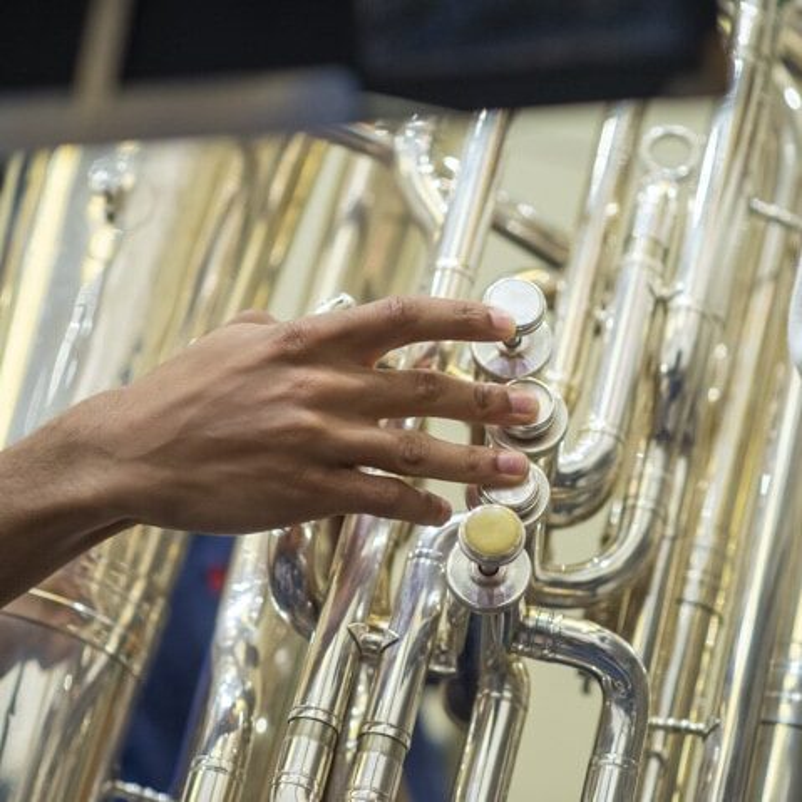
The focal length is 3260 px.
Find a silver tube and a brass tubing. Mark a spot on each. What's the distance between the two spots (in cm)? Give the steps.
Silver tube: pixel (616, 359), depth ≈ 134.7 cm
Brass tubing: pixel (593, 245), depth ≈ 140.6 cm
Difference across the image ≈ 5.0 cm
Depth difference = 140.6 - 134.7 = 5.9 cm
Total distance = √(difference across the image² + depth difference²) = √(5.0² + 5.9²) = 7.7 cm
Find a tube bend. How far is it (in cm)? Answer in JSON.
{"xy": [618, 550], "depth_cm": 131.7}
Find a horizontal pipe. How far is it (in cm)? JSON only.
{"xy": [434, 196], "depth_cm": 140.2}
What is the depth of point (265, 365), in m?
1.179
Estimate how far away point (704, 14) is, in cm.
151.3
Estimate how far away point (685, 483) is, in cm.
136.2
